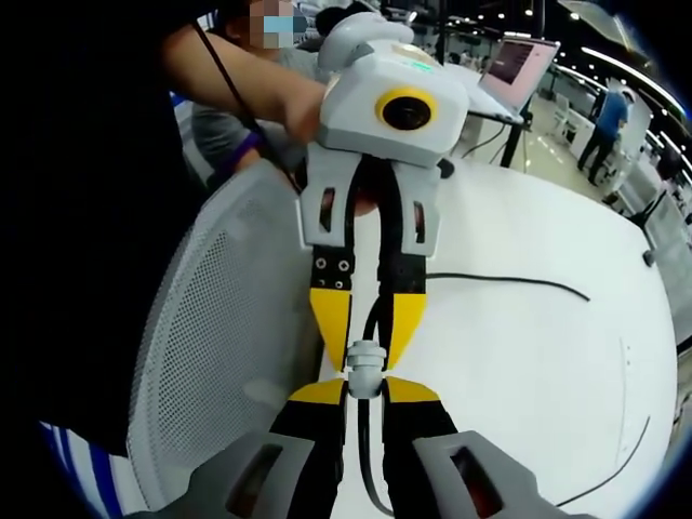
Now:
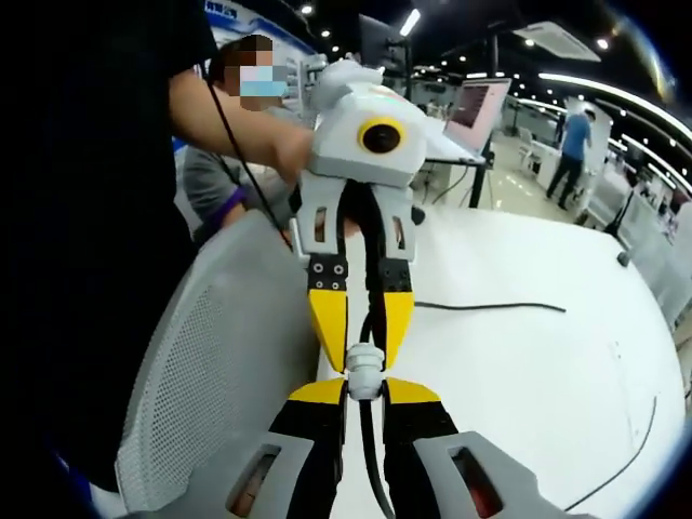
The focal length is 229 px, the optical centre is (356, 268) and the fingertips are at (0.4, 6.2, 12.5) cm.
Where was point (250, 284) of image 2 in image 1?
[258, 239]
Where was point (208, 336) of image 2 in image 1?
[214, 298]
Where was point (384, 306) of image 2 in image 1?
[392, 306]
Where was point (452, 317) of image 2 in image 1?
[472, 287]
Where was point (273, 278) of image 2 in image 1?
[282, 230]
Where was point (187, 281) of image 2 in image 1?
[189, 243]
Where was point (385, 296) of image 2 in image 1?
[395, 297]
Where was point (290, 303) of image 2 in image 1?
[302, 258]
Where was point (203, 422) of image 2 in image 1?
[212, 387]
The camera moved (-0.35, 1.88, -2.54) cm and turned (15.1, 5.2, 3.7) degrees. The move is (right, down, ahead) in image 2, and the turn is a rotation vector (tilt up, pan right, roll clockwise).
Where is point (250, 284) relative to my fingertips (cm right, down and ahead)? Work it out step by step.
Same point in image 1: (258, 239)
Lens distortion: too large to triangulate
Depth by eye ≈ 26.3 cm
Right of the camera ≈ -13.2 cm
Down from the camera ≈ 2.1 cm
Offset = (right, down, depth) − fingertips = (-13.2, 2.1, 26.3) − (0.4, 6.2, 12.5) = (-13.6, -4.1, 13.8) cm
Between the fingers? no
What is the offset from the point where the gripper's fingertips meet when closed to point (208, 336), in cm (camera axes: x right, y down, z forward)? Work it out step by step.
Same point in image 1: (214, 298)
Lens distortion: too large to triangulate
Depth by eye ≈ 19.5 cm
Right of the camera ≈ -15.5 cm
Down from the camera ≈ 7.2 cm
Offset = (right, down, depth) − fingertips = (-15.5, 7.2, 19.5) − (0.4, 6.2, 12.5) = (-15.9, 1.0, 7.0) cm
Between the fingers? no
